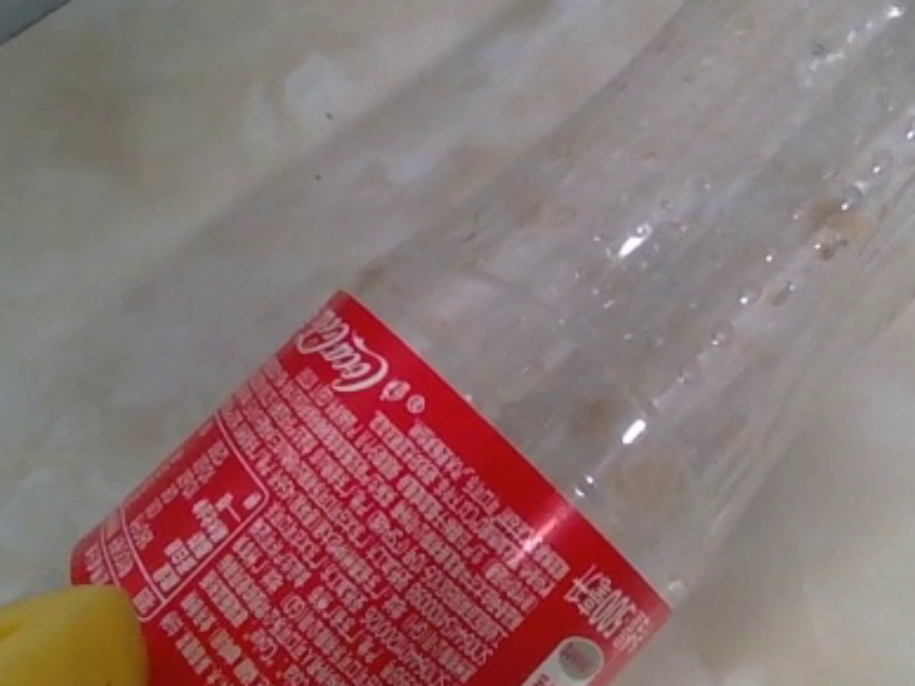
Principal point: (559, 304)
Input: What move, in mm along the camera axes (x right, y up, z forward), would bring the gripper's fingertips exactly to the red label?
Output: (-18, 4, -2)
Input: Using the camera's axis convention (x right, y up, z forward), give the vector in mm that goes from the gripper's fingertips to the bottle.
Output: (-16, 9, 0)
